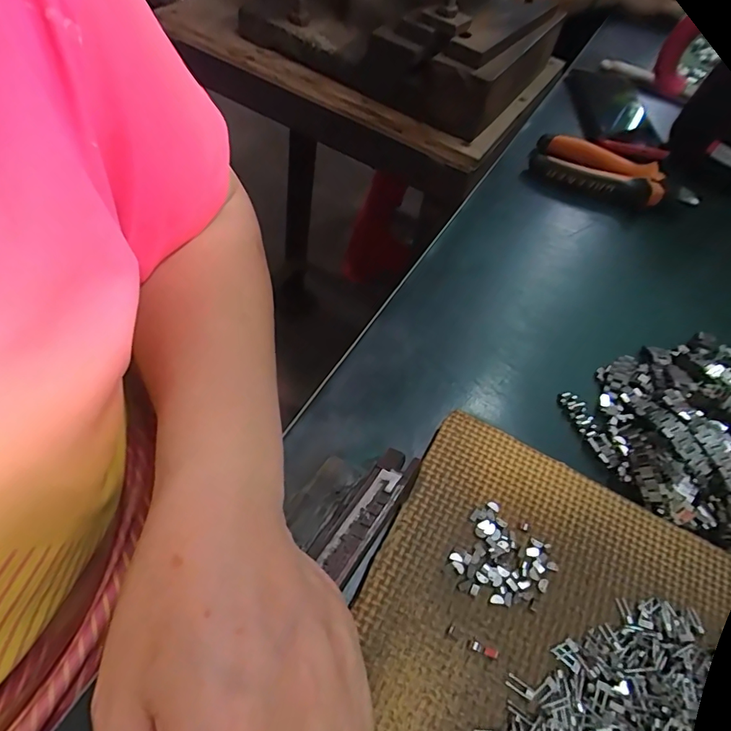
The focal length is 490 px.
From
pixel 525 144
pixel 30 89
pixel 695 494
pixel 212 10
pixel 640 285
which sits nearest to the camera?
pixel 30 89

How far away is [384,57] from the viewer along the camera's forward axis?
47.3cm

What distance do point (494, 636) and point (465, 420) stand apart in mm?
111

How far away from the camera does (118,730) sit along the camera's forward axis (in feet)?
0.484

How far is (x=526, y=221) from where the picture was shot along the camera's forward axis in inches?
15.95

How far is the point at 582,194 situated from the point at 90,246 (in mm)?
422

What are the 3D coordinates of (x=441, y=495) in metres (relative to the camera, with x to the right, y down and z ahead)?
(0.040, 0.069, 0.257)

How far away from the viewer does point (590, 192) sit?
446 millimetres

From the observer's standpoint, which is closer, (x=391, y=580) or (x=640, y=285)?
(x=391, y=580)

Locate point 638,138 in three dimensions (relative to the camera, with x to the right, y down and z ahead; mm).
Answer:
(287, -238, 514)

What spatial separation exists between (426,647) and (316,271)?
1014mm

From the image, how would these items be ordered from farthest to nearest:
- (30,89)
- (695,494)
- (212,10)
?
(212,10)
(695,494)
(30,89)

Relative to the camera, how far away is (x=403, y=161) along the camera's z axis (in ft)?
1.655

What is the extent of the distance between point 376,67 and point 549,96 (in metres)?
0.224

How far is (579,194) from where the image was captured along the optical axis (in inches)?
17.56

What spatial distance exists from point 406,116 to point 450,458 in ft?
1.248

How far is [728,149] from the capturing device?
442 millimetres

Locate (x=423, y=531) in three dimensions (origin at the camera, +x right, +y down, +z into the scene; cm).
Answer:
(2.9, 8.3, 24.5)

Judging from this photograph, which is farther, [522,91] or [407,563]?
[522,91]

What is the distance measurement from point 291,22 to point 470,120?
0.734 ft

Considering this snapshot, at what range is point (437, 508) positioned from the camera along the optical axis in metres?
0.253

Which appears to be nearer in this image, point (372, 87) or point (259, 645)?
point (259, 645)

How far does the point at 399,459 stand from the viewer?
0.268 m
